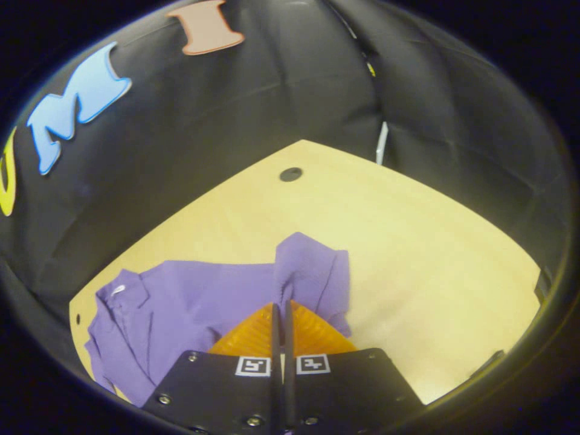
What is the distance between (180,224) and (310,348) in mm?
378

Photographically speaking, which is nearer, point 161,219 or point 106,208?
point 106,208

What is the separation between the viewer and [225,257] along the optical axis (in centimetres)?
27.0

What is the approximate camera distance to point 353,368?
53 mm

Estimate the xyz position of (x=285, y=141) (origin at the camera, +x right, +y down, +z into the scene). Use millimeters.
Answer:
(-9, -238, 515)

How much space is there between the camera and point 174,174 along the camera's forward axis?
0.40 metres

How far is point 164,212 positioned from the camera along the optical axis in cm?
44.4

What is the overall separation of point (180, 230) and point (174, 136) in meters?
0.23

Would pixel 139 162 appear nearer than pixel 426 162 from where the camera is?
Yes

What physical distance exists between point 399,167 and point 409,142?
4.44 inches

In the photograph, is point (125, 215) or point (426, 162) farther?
point (426, 162)

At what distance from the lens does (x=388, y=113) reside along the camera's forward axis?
0.49 metres

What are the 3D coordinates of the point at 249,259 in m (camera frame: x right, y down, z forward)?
(-0.053, 0.062, 0.254)

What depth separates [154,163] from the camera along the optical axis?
35.5 centimetres

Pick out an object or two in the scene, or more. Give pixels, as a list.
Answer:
- counter [413,241]

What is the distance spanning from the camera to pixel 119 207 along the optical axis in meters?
0.35

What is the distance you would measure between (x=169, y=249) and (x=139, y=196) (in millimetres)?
196

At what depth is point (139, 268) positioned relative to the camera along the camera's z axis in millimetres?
306
